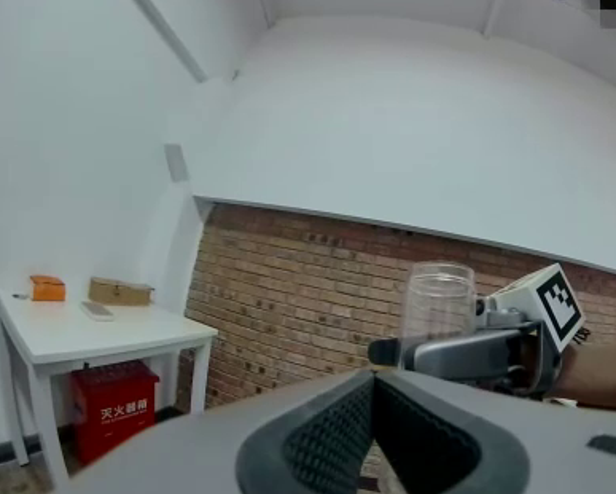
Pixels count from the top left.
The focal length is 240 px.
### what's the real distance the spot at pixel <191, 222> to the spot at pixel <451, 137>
Approx. 1.53 meters.

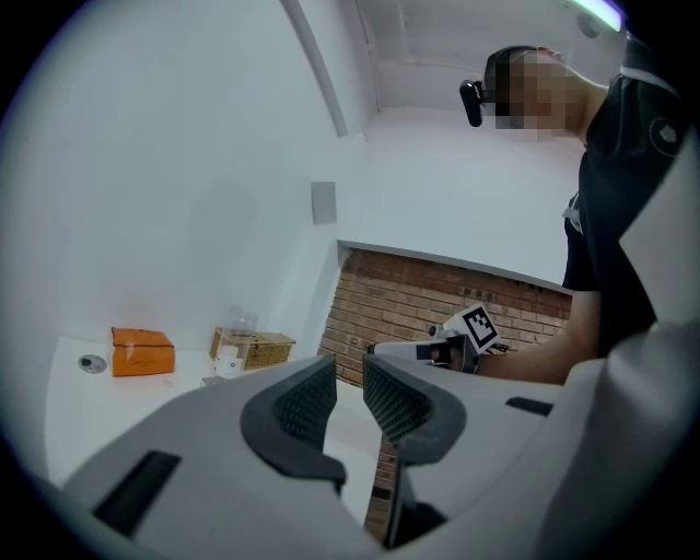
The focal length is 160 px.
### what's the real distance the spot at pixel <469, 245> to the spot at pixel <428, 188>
Approx. 0.40 meters.

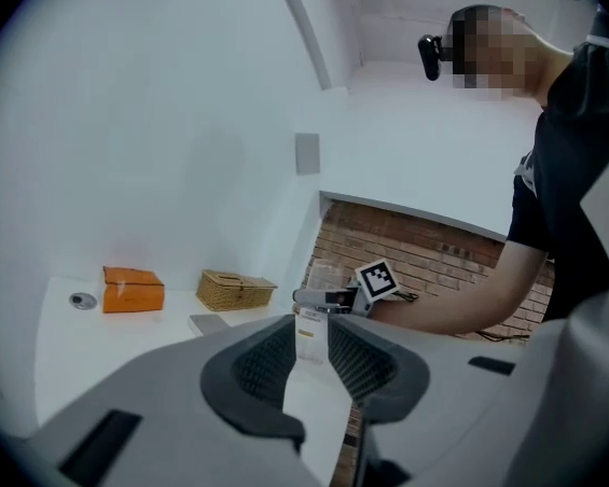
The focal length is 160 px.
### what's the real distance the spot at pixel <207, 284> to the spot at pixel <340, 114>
Approx. 1.19 meters.

